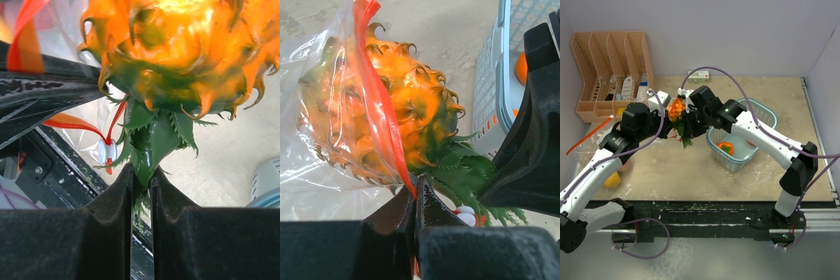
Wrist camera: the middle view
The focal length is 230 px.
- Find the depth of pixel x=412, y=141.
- About 12.9 cm from the camera.
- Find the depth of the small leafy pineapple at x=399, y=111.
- About 12.8 cm from the camera.
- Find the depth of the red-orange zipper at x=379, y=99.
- About 11.9 cm from the camera.
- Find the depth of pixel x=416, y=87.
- About 13.2 cm from the camera.
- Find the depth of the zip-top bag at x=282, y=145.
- About 37.3 cm from the camera.
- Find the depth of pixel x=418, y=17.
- About 47.1 cm from the camera.
